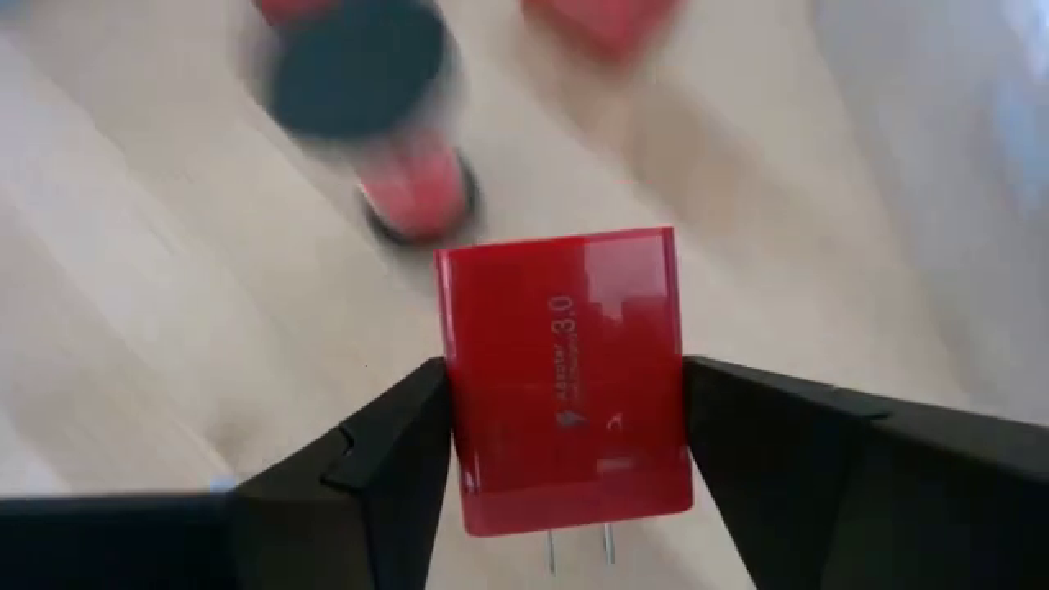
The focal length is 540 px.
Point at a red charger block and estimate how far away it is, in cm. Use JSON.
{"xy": [558, 354], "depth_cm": 9.8}
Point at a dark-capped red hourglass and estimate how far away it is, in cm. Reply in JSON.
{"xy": [385, 113], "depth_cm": 11.8}
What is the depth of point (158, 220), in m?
0.217
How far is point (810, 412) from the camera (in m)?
0.070
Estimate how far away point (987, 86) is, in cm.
22.7
